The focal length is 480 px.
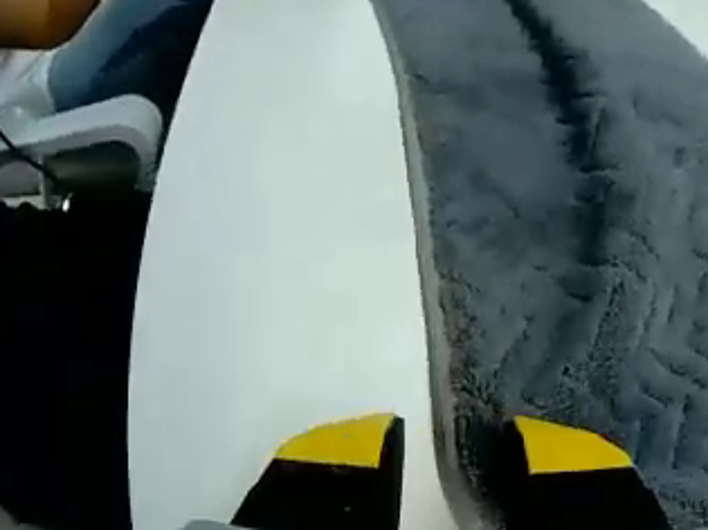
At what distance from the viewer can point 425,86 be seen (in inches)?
9.06

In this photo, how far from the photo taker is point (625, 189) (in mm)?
187

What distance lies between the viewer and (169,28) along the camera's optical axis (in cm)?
52.9

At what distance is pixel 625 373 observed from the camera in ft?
0.442

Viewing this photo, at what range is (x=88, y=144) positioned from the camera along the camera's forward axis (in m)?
0.503

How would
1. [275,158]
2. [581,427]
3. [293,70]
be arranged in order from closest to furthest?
1. [581,427]
2. [275,158]
3. [293,70]

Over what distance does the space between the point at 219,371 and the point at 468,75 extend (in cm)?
19.7

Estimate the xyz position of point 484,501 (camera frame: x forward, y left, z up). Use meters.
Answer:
(0.115, -0.032, -0.066)

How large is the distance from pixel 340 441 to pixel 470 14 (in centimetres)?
30.1

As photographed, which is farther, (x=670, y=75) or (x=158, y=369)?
(x=670, y=75)

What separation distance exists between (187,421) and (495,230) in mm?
127

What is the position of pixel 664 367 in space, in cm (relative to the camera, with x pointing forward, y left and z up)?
(13.5, -10.3, -3.9)

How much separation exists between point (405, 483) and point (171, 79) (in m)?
0.619

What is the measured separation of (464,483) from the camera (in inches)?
4.74

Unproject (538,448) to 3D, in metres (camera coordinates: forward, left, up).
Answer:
(0.093, -0.038, -0.041)

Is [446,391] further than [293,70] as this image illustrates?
No

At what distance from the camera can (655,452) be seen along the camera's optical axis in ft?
0.385

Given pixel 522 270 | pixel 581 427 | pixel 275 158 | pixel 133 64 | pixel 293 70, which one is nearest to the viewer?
pixel 581 427

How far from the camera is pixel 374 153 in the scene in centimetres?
20.8

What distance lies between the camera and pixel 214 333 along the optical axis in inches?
5.99

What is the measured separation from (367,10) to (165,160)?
0.196 metres

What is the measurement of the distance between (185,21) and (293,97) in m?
0.415

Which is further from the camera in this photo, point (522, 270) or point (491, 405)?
point (522, 270)
